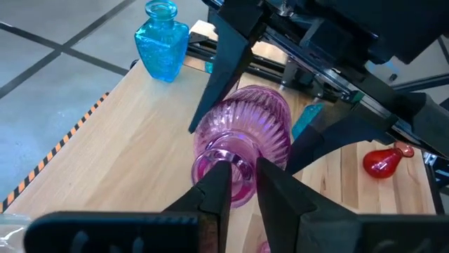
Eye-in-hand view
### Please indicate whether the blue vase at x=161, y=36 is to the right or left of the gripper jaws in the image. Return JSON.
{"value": "left"}

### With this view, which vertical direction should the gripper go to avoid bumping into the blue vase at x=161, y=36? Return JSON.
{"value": "down"}

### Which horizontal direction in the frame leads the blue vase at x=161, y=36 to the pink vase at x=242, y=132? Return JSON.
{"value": "right"}

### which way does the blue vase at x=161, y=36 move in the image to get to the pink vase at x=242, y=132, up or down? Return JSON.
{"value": "down"}

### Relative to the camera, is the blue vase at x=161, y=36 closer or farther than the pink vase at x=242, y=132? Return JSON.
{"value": "farther"}

